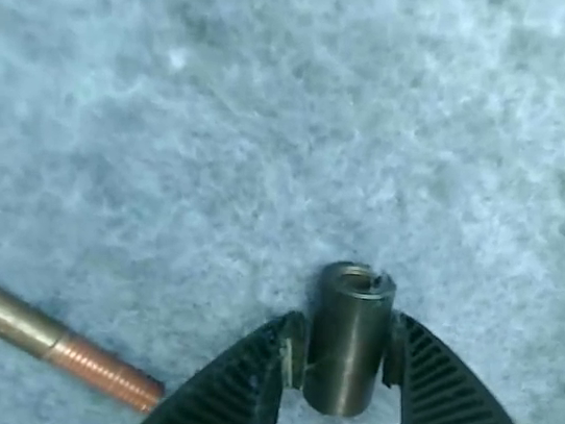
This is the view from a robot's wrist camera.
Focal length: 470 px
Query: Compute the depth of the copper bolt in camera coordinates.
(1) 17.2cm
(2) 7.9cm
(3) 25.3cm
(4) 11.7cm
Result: 4
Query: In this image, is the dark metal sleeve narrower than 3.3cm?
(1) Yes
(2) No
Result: 1
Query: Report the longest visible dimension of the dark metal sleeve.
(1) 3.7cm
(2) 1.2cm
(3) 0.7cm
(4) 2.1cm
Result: 1
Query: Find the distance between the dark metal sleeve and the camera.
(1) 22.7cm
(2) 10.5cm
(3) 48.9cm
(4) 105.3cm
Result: 2
